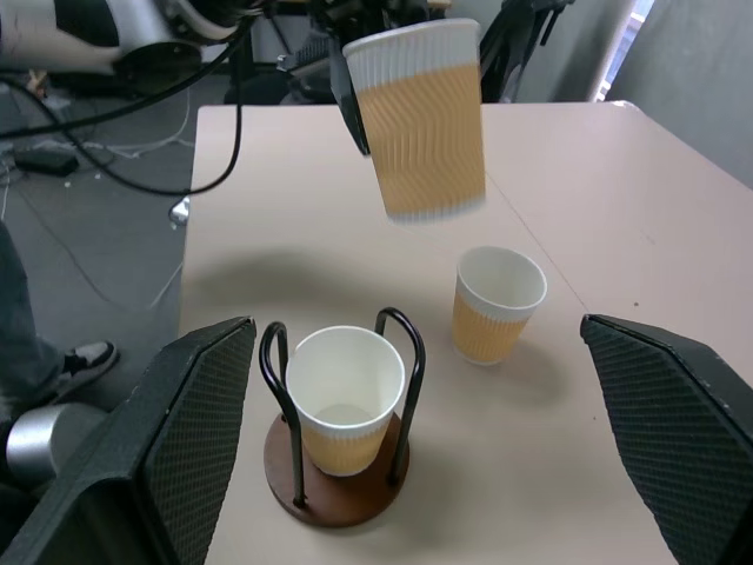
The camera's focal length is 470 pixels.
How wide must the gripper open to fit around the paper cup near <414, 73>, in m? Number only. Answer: 0.059
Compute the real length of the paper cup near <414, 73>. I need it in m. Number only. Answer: 0.091
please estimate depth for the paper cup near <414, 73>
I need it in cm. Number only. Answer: 21.5
